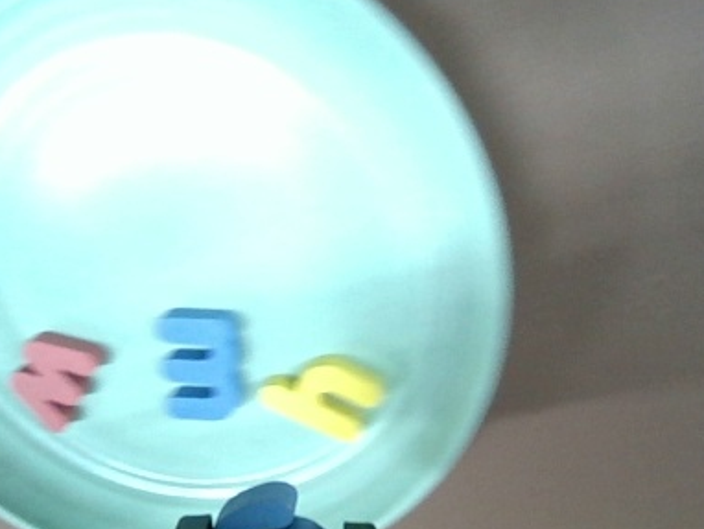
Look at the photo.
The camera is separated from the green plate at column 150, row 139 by 20.6 centimetres.
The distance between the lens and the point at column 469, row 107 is 20.0 centimetres.
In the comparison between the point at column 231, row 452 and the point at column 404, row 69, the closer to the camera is the point at column 404, row 69.
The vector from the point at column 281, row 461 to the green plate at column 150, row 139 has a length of 11.1 centimetres.
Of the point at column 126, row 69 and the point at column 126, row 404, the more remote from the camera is the point at column 126, row 404.
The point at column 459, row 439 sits 20.0 centimetres from the camera.
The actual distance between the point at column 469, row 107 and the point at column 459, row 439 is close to 9.2 centimetres.
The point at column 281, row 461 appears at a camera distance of 23.4 centimetres.
